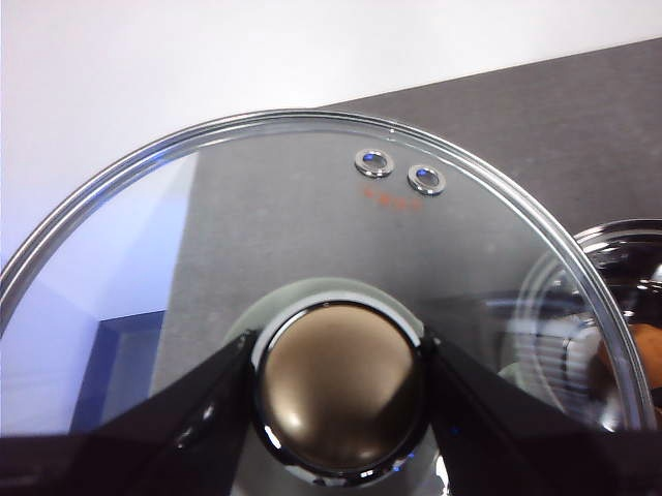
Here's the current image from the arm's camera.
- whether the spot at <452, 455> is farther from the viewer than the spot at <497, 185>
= No
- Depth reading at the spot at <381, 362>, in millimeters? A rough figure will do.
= 108
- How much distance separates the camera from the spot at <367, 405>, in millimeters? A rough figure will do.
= 104
